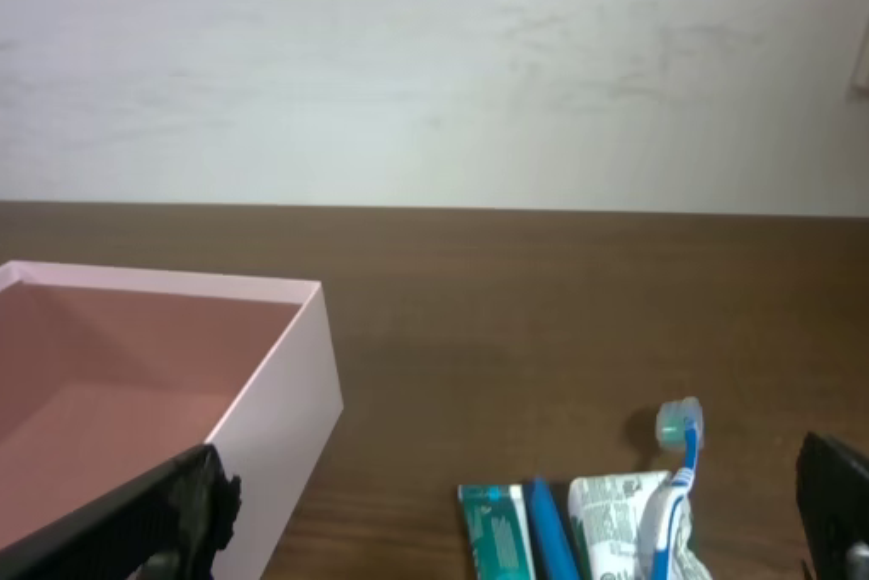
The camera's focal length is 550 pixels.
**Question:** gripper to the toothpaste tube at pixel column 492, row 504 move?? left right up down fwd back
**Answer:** The toothpaste tube at pixel column 492, row 504 is 0.000 m to the right, 0.149 m down and 0.131 m forward.

